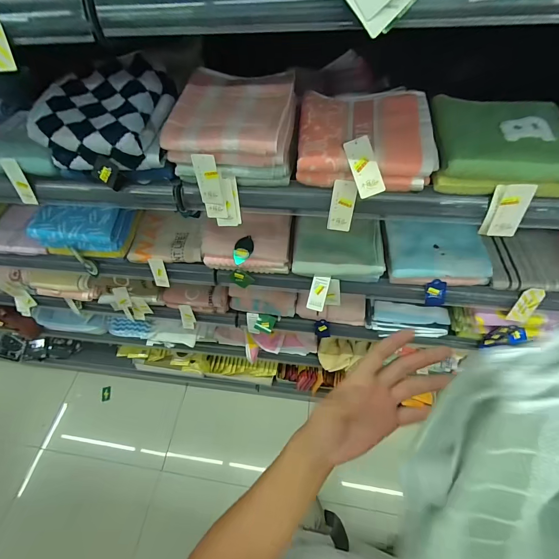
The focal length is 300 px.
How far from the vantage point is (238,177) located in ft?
1.527

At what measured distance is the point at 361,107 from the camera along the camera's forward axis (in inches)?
18.87

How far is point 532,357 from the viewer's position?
142 mm

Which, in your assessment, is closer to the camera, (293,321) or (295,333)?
(293,321)

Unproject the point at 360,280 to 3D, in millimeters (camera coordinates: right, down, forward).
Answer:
(170, 2, 638)

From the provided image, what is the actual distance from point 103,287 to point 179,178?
58.1 centimetres

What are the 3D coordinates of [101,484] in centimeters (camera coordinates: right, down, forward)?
(-83.8, 96.7, 143.3)

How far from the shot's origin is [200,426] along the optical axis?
1.661 metres

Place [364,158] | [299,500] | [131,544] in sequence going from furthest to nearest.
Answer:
[131,544] → [364,158] → [299,500]

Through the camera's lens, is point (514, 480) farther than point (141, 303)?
No

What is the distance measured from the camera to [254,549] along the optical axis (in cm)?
30.3

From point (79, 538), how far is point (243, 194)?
5.633 feet

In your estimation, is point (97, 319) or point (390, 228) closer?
point (390, 228)

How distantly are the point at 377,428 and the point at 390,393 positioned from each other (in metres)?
0.038

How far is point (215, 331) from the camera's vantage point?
1.161m

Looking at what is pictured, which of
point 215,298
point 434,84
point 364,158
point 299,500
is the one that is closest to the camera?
point 299,500

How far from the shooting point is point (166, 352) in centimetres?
147.7

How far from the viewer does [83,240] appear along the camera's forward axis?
0.668 meters

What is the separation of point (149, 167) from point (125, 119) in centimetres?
7.0

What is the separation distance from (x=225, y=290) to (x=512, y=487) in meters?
0.730

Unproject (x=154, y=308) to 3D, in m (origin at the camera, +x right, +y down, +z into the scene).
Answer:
(-0.388, 0.090, 0.939)

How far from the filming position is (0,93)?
0.628 meters

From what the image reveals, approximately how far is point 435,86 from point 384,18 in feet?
3.117
